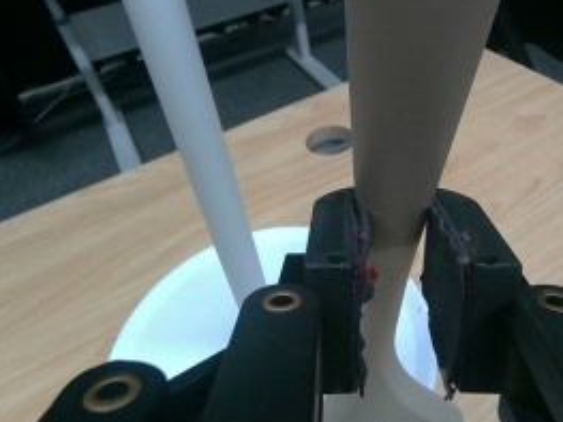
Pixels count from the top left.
Prompt: What's the distance to the spot at (260, 82) from the camera position in metres? Leave out the unit.
Response: 1.705

Prompt: What's the distance to the pale slotted spatula at (409, 86) from the camera position in metres? Leave out the unit.
Response: 0.064

Prompt: What's the distance to the pole at (185, 127) from the camera position in metres? Leave out the unit.
Response: 0.178

Prompt: What's the distance to the spot at (302, 174) from the camera position in metres? Leave out the unit.
Response: 0.427

Prompt: What's the distance to the spot at (26, 298) from the camera position in metres? Leave out the unit.
Response: 0.380

